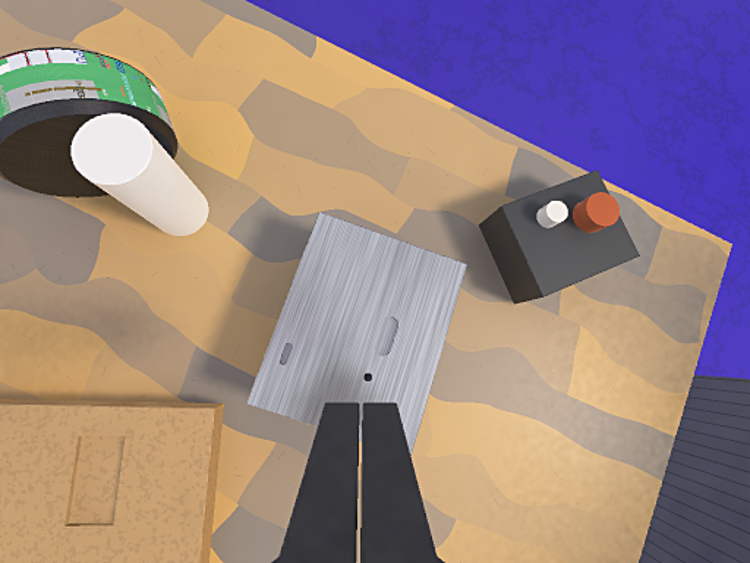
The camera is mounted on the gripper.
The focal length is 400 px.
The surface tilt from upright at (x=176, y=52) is 90°.
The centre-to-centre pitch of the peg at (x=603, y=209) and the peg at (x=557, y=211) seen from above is 0.03m.
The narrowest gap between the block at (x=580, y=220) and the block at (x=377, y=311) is 0.04m.
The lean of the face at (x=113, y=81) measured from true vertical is 44°.
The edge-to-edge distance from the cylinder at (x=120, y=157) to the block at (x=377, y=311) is 0.07m.
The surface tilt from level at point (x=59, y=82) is 17°.
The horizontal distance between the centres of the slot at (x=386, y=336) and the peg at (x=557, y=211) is 0.12m.
